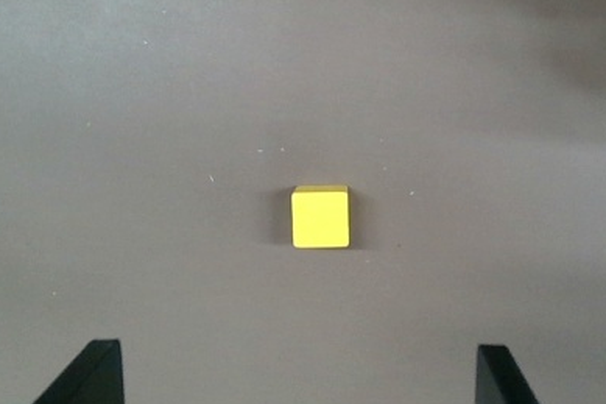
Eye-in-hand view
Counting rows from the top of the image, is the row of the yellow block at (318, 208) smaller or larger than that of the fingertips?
The row number is smaller for the yellow block at (318, 208).
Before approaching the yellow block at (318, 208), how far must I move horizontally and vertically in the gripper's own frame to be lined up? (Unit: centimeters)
Move 0.9 centimeters to the left and 4.4 centimeters down.
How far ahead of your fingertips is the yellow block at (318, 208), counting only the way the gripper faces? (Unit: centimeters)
Close to 37.1 centimeters.
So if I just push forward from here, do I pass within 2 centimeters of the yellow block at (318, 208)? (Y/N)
N
